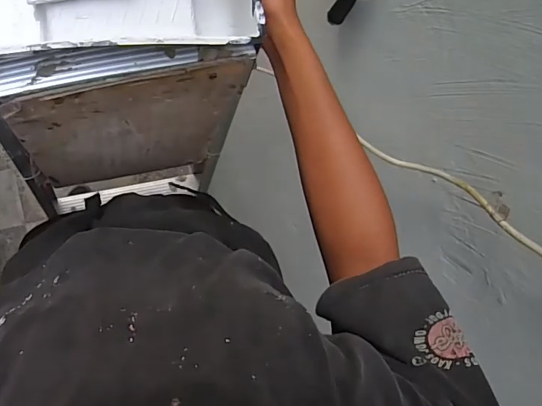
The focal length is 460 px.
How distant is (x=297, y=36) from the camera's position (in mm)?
472

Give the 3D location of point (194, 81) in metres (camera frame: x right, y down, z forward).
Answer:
(-0.071, -0.118, 0.436)

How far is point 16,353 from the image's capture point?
21.7 cm

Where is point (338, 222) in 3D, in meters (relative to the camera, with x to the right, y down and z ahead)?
(0.069, 0.019, 0.462)

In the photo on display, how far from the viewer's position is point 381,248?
0.463m

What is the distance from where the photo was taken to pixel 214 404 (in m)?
0.213

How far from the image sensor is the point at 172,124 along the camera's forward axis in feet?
1.747

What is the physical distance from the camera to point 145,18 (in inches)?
13.68

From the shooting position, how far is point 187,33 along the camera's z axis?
0.358 m

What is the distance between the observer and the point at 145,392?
0.691 feet

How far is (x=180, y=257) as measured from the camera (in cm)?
36.7

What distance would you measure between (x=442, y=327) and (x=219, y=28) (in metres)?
0.325

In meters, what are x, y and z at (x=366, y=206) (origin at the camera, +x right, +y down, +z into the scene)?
(0.098, 0.004, 0.464)
